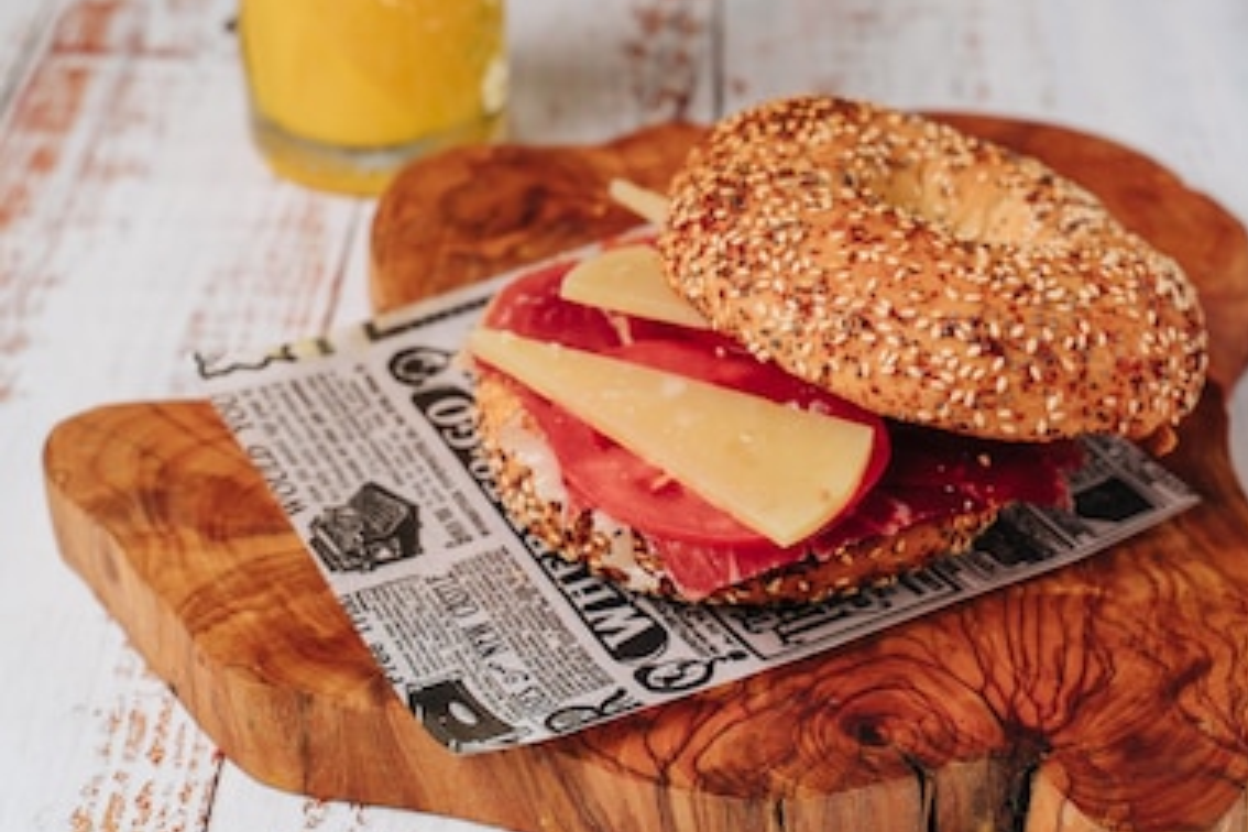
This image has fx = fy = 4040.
1. Need depth of the cheese slice seen at (701, 434) from the camera.
Close to 79.1 cm.
2. I'd like the real length of the sesame seed bagel seen at (932, 275), please.
Looks like 11.2 cm.
3. Which is bigger in real life, the bagel sandwich or the cheese slice seen at (701, 434)?
The bagel sandwich, by longest dimension.
